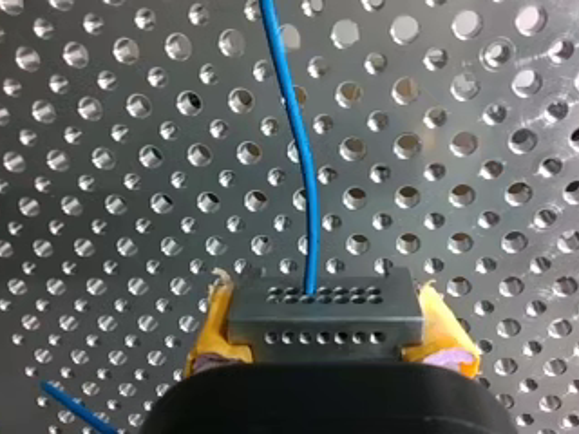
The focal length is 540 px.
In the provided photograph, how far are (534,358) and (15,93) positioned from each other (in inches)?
9.39

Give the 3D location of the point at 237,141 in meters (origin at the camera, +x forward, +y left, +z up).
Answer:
(0.211, 0.020, 0.029)

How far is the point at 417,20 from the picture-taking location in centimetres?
18.2

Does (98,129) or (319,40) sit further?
(98,129)

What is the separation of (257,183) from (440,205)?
0.072 meters

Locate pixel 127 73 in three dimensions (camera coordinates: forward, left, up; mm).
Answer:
(207, 60, 53)

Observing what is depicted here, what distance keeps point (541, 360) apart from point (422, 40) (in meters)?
0.143

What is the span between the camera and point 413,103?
0.193m

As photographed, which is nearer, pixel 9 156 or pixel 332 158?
pixel 332 158

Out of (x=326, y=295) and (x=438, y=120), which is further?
(x=438, y=120)

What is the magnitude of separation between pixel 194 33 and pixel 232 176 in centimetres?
5.5

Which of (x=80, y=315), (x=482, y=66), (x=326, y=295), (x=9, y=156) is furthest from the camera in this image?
(x=80, y=315)

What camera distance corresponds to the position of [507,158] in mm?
195

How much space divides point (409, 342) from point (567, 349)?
14.5 centimetres

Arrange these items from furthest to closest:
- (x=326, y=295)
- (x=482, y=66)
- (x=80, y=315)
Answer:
(x=80, y=315)
(x=482, y=66)
(x=326, y=295)

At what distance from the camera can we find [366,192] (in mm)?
211

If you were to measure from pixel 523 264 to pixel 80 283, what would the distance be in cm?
19.3

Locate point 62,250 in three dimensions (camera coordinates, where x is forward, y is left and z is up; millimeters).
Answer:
(248, 101, -15)

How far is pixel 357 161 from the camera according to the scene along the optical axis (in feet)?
0.676

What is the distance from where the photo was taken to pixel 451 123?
0.194 m

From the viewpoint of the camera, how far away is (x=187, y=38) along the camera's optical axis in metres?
0.199

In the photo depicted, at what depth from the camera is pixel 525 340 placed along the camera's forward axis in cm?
22.5

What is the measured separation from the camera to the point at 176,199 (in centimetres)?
22.7
